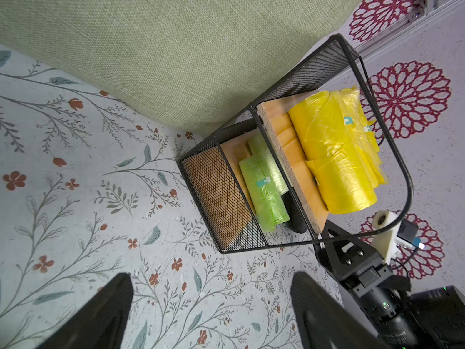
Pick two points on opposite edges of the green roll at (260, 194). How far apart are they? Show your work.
True span: about 3.3 cm
Edges: (251, 198), (276, 188)
Span in the image = sqrt((276 - 251)^2 + (198 - 188)^2) = 27 px
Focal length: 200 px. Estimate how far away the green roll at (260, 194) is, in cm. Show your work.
Distance = focal length * true span / span in the image = 200 * 3.3 / 27 = 24.4 cm
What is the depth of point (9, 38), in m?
0.179
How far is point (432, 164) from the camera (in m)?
0.506
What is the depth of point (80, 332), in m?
0.063
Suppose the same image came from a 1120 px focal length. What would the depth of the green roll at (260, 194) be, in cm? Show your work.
Distance = focal length * true span / span in the image = 1120 * 3.3 / 27 = 136.9 cm
